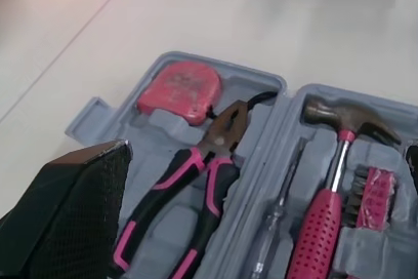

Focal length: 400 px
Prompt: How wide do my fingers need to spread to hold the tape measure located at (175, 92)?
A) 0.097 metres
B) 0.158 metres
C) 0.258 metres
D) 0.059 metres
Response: D

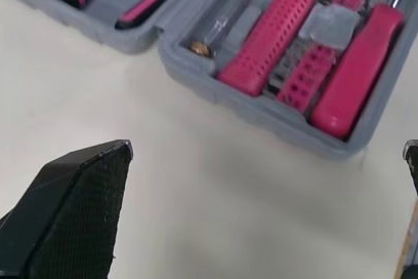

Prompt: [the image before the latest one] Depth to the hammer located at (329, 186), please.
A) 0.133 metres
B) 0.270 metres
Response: B

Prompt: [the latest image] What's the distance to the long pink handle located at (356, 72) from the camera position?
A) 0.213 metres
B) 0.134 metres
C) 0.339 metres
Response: A

